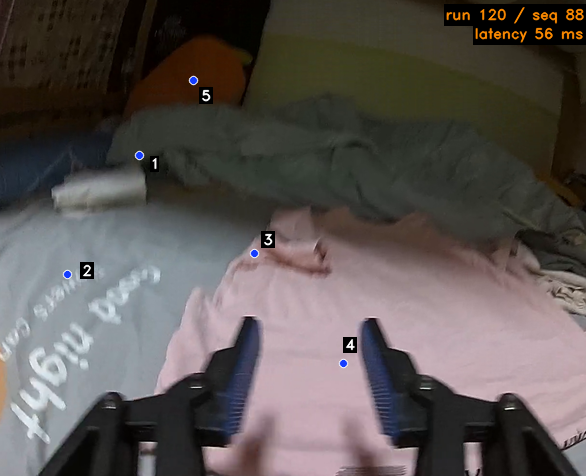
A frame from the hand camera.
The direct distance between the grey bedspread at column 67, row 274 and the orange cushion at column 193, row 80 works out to 0.917 m.
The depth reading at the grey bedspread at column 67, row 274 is 0.244 m.
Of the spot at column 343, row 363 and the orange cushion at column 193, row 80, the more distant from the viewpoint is the orange cushion at column 193, row 80.
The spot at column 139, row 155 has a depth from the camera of 0.650 m.
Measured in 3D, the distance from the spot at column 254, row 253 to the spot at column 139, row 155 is 0.504 m.
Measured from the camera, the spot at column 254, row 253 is 0.351 m away.
